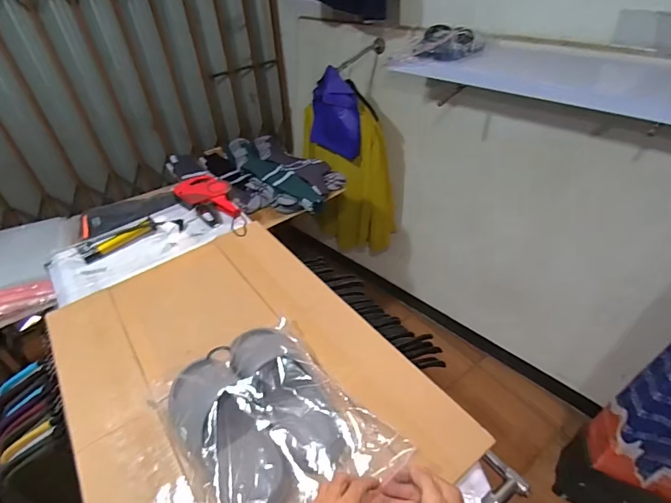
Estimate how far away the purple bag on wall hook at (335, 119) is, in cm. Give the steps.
Opposite edges: (335, 67), (335, 154)
Physical size across the line of sight ≈ 35.9 cm
Apparent size = 154 − 67 = 87 px
Focal length ≈ 390 px
Distance = focal length × physical size / apparent size = 390 × 35.9 / 87 = 160.9 cm
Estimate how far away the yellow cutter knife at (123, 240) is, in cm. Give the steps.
Opposite edges: (82, 257), (157, 222)
Physical size across the line of sight ≈ 21.2 cm
Apparent size = √((157 − 82)² + (257 − 222)²) = 83 px
Distance = focal length × physical size / apparent size = 390 × 21.2 / 83 = 99.6 cm
